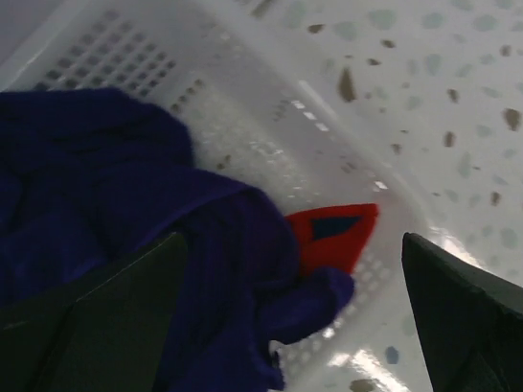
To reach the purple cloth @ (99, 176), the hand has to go left.
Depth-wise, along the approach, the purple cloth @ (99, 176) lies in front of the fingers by 0.10 metres.
